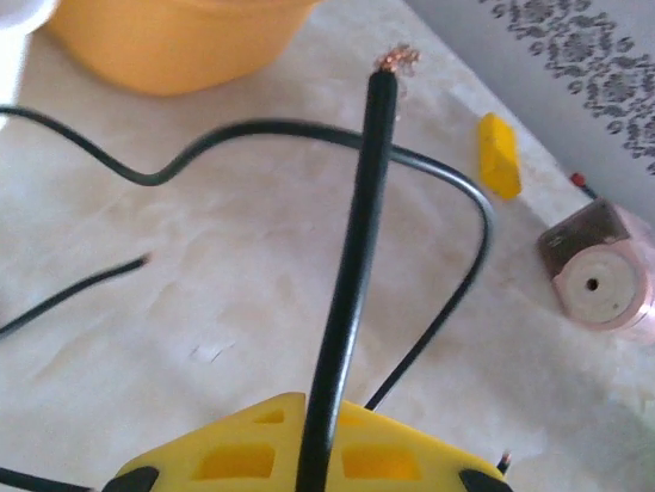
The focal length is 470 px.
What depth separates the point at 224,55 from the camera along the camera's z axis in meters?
0.223

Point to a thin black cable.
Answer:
[347,268]

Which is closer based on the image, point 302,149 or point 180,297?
point 180,297

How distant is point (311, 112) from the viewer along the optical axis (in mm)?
297

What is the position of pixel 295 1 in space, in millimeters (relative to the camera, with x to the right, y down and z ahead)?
(-15, -116, 222)

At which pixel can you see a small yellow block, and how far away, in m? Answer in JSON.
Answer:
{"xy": [499, 155], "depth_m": 0.379}

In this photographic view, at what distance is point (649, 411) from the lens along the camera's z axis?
12.49 inches

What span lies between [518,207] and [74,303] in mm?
332

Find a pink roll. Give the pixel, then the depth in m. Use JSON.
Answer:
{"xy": [612, 283], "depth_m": 0.300}

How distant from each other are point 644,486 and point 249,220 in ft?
0.868

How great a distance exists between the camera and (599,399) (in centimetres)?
29.3

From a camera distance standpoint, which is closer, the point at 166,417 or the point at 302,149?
the point at 166,417

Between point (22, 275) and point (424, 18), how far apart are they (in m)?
0.559

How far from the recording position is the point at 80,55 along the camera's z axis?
0.202 meters

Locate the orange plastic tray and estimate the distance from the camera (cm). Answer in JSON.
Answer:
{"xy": [170, 47], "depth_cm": 19.5}

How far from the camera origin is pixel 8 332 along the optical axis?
0.139m

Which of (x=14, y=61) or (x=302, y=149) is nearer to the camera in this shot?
(x=14, y=61)

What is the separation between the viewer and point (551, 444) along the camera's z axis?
0.810ft

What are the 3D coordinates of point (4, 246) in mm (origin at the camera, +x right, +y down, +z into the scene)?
(-110, 0, 152)

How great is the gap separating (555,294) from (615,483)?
4.80 inches

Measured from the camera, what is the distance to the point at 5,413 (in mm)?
128
